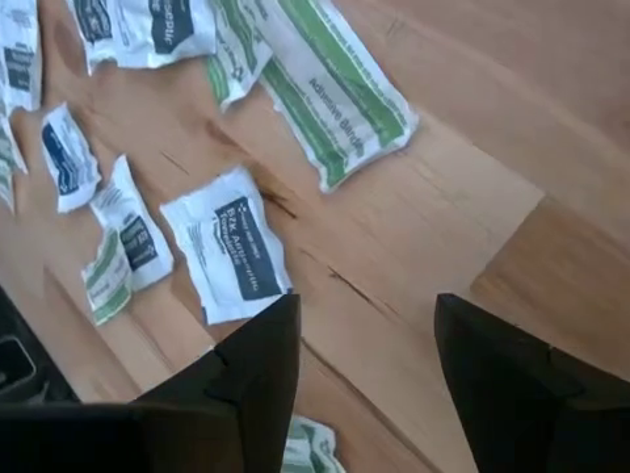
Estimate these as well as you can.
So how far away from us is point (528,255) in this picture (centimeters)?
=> 9.7 cm from the camera.
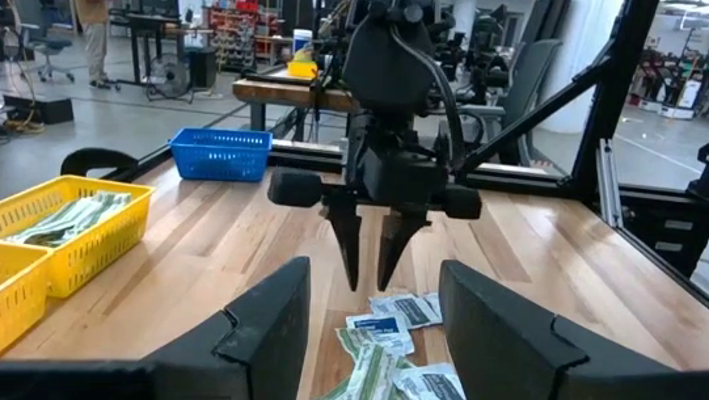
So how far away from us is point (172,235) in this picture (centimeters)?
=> 49.3 cm from the camera.
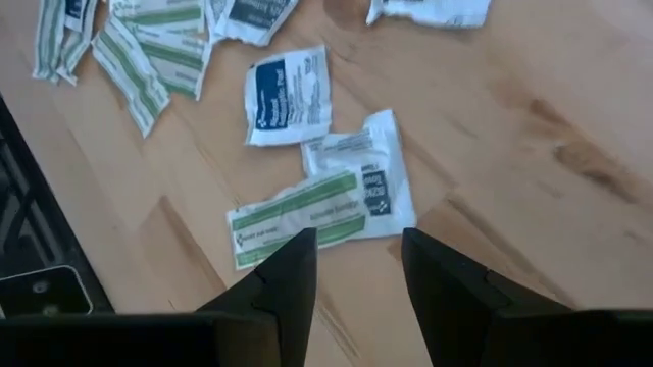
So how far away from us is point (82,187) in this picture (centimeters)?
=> 24.9 cm from the camera.
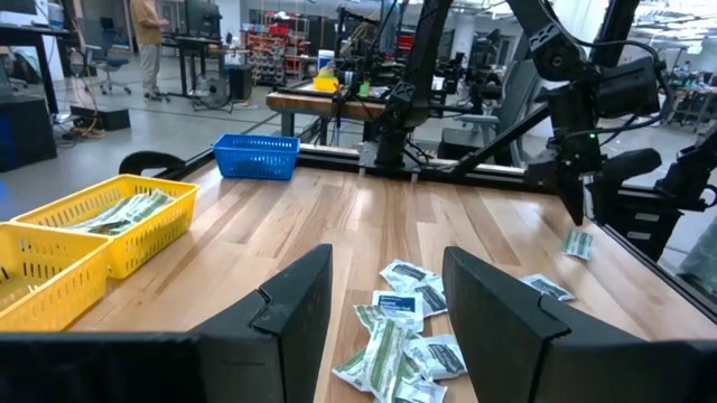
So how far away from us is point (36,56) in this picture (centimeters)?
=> 312.7 cm from the camera.
